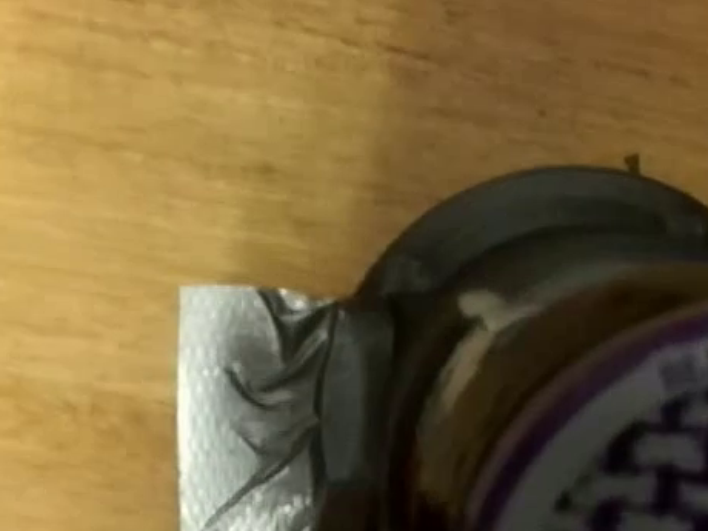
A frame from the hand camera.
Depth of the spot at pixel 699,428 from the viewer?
approximately 10.6 centimetres
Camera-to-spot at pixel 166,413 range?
approximately 24.2 centimetres
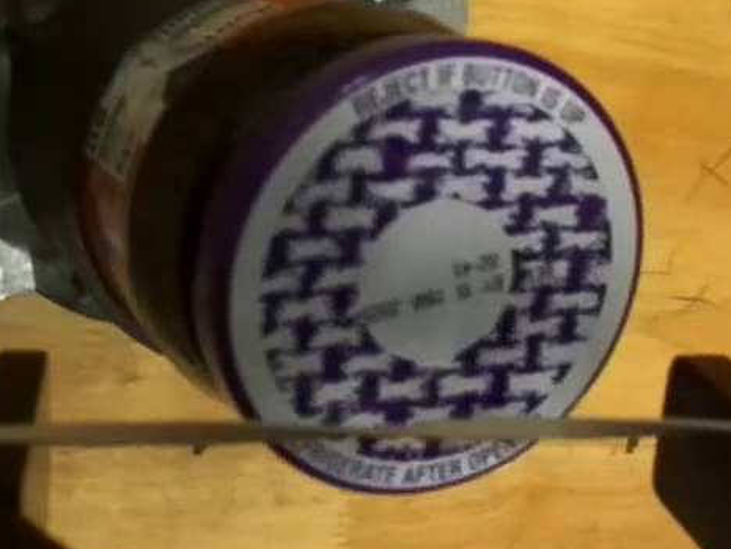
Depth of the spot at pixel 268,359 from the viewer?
approximately 16.0 centimetres
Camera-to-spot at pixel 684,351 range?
approximately 36.7 centimetres
